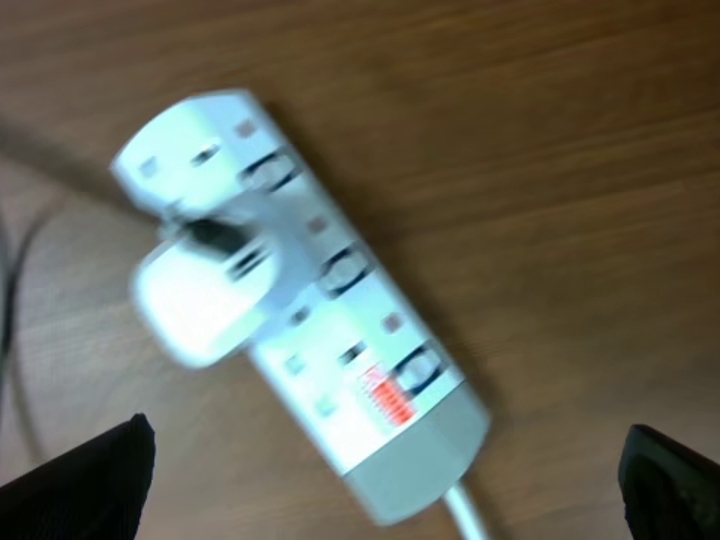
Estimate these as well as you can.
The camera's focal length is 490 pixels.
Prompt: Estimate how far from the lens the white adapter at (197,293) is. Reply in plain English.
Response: The white adapter at (197,293) sits 7.3 inches from the camera.

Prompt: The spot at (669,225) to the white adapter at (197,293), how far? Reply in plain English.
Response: The estimated distance from the white adapter at (197,293) to the spot at (669,225) is 8.4 inches.

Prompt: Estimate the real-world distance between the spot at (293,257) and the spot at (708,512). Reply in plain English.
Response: The distance separating the spot at (293,257) and the spot at (708,512) is roughly 5.7 inches.

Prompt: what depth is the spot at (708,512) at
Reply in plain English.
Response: The spot at (708,512) sits 2.7 inches from the camera.

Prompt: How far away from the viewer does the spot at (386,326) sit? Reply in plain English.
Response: The spot at (386,326) appears at a camera distance of 8.4 inches.

